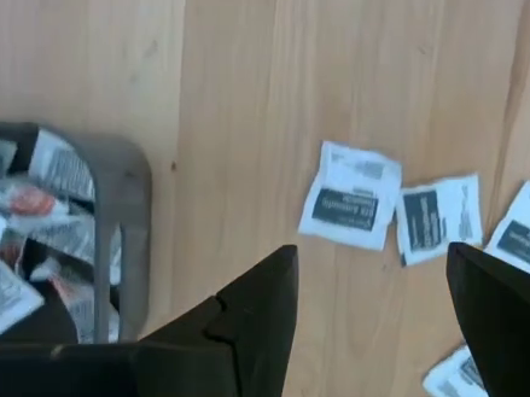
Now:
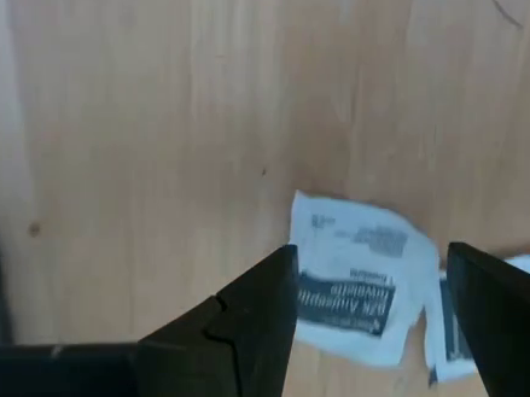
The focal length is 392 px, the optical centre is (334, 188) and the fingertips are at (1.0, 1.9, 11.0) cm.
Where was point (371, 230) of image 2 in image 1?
[363, 163]
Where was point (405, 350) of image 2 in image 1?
[386, 242]
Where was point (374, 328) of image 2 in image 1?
[367, 225]
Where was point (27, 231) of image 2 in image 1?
[169, 167]
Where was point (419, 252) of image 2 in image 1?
[390, 176]
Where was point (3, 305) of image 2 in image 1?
[150, 214]
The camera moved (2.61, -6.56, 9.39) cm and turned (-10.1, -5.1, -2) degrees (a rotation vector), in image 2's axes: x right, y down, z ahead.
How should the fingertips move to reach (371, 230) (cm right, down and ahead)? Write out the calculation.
Same point in image 1: (363, 163)
Lens distortion: small
Corrected for the turn = (363, 163) rotated by (10.1, 5.1, 2) degrees = (402, 93)
Parallax in y = 93 - 230 = -137 px
Pixels from centre = 93 - 188 = -95 px
Depth = (focal length · move down - pixels from centre · move ahead) / parallax = (392 · (-6.56) - (-95) · 9.39) / (-137) = (-2571.52 - (-892.05)) / (-137) = -1679.47 / (-137) = 12.3 cm
Right of the camera = (x - centre x) · depth / focal length = (371 - 334) · 12.3 / 392 = 1.2 cm
Down from the camera = (y - centre y) · depth / focal length = (230 - 188) · 12.3 / 392 = 1.3 cm
From the fingertips = (right, down, depth) - fingertips = (1.2, 1.3, 12.3) - (1.0, 1.9, 11.0) = (0.2, -0.6, 1.3) cm
If I closed now, would that point be between the fingertips? maybe
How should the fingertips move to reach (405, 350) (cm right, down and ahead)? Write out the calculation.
Same point in image 1: (386, 242)
Lens distortion: small
Corrected for the turn = (386, 242) rotated by (10.1, 5.1, 2) degrees = (421, 175)
Parallax in y = 175 - 350 = -175 px
Pixels from centre = 175 - 188 = -13 px
Depth = (focal length · move down - pixels from centre · move ahead) / parallax = (392 · (-6.56) - (-13) · 9.39) / (-175) = (-2571.52 - (-122.07)) / (-175) = -2449.45 / (-175) = 14.0 cm
Right of the camera = (x - centre x) · depth / focal length = (405 - 334) · 14.0 / 392 = 2.5 cm
Down from the camera = (y - centre y) · depth / focal length = (350 - 188) · 14.0 / 392 = 5.8 cm
From the fingertips = (right, down, depth) - fingertips = (2.5, 5.8, 14.0) - (1.0, 1.9, 11.0) = (1.5, 3.9, 3.0) cm
If I closed now, would that point be between the fingertips? no
